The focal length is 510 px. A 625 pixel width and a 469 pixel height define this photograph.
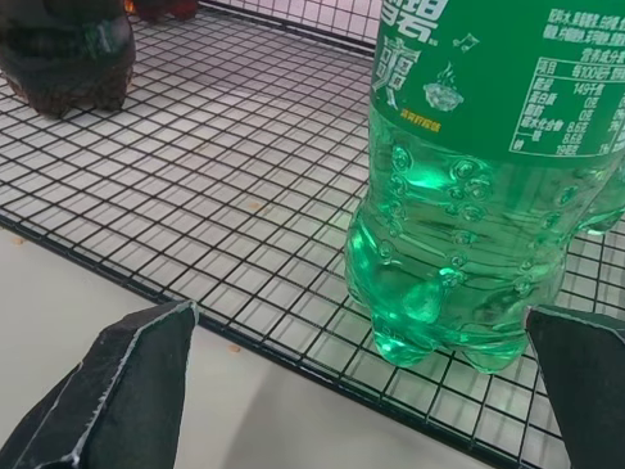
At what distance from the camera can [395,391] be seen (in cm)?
14.4

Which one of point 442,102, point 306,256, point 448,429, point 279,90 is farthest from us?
point 279,90

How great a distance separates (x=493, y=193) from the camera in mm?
113

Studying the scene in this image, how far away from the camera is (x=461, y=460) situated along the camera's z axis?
12.8 centimetres

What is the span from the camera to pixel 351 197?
0.232m

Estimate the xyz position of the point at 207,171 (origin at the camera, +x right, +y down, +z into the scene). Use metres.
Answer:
(-0.048, -0.029, 0.235)

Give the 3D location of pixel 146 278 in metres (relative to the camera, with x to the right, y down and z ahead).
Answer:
(-0.055, 0.015, 0.170)

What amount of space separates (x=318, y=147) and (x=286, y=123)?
0.028 meters

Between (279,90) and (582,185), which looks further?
(279,90)

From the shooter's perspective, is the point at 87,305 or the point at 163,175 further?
the point at 163,175

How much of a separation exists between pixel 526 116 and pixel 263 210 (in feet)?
0.434

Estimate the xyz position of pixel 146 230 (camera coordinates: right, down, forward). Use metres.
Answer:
(-0.062, -0.001, 0.192)

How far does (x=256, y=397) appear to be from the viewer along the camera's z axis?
0.453ft

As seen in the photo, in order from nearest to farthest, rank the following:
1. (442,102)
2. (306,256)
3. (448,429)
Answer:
(442,102), (448,429), (306,256)

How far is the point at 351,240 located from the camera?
15.4 centimetres

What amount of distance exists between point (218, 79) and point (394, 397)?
0.243 metres

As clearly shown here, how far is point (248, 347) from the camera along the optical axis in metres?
0.152

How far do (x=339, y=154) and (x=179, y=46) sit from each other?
0.165 meters

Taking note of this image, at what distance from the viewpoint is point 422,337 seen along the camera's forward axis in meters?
0.140

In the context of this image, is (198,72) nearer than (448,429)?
No

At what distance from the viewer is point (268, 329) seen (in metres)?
0.159

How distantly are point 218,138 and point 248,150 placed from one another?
19 millimetres

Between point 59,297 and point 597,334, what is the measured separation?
0.149m
